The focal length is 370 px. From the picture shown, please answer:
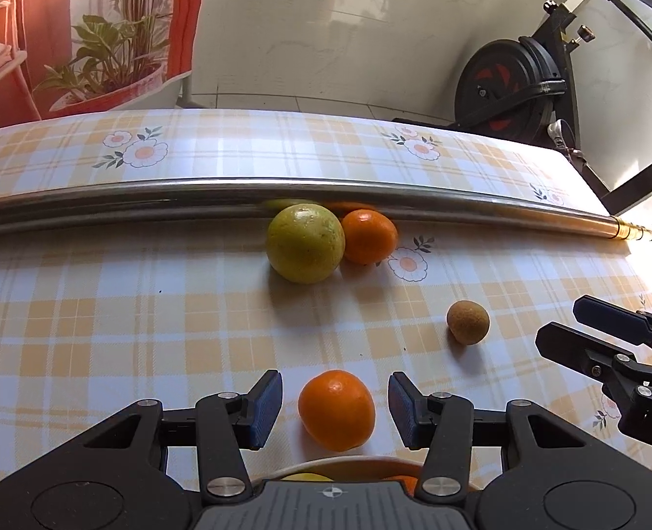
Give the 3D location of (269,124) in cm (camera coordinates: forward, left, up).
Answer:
(33.5, 5.5, 13.7)

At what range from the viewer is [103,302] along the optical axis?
188mm

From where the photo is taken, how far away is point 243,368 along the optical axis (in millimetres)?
189

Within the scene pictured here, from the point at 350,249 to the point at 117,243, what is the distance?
155mm

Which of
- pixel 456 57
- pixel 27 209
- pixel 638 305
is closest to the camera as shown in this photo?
pixel 27 209

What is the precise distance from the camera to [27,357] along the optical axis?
0.15 m

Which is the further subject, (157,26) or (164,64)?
(164,64)

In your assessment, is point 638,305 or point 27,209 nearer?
point 27,209

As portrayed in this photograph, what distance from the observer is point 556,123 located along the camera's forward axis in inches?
26.97

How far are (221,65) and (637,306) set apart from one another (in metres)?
1.34

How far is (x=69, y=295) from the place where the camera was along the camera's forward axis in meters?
0.18

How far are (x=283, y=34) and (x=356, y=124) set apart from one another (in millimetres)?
996

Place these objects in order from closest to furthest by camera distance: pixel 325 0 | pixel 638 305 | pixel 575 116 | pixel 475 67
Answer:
pixel 638 305 < pixel 575 116 < pixel 325 0 < pixel 475 67

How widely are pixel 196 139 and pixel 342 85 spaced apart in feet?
3.96

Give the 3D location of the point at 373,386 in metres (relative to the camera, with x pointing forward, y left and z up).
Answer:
(0.199, -0.027, -0.069)

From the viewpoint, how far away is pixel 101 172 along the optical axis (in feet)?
0.82

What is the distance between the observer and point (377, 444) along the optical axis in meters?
0.18

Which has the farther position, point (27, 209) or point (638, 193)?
point (638, 193)

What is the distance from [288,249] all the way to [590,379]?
0.869 ft

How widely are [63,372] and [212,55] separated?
1.25 m

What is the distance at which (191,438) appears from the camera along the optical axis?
85 millimetres

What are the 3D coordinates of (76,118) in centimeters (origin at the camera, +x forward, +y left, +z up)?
(29.3, 25.8, 15.8)

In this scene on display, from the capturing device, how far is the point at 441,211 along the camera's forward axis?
0.28 m
